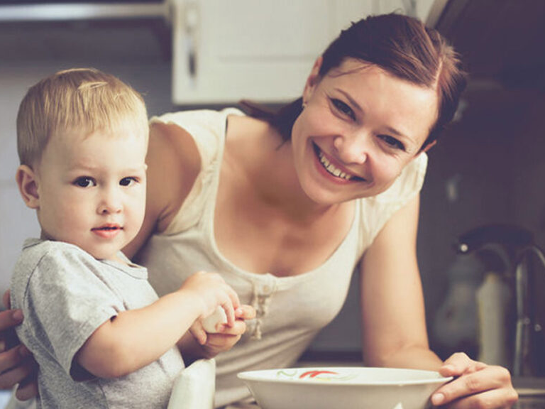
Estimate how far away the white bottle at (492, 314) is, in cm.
150.1
